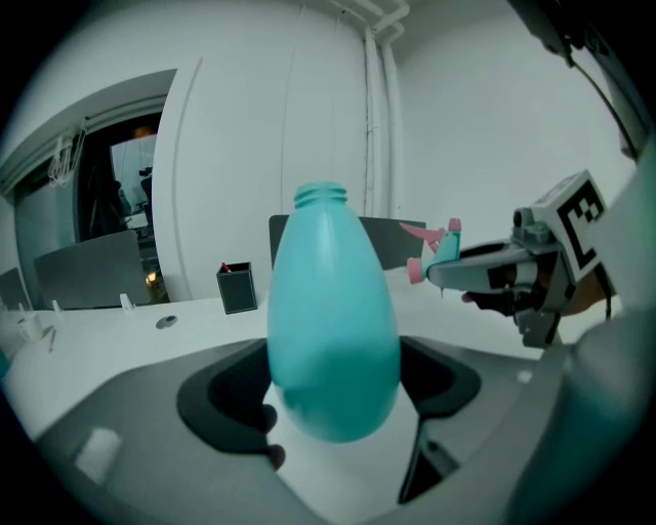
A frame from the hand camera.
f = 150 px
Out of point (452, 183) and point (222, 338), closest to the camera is point (222, 338).
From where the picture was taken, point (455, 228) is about 143 millimeters away.
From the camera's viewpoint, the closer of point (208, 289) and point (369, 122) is point (208, 289).
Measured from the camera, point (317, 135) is 646 millimeters away.
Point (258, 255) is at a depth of 672 millimeters.
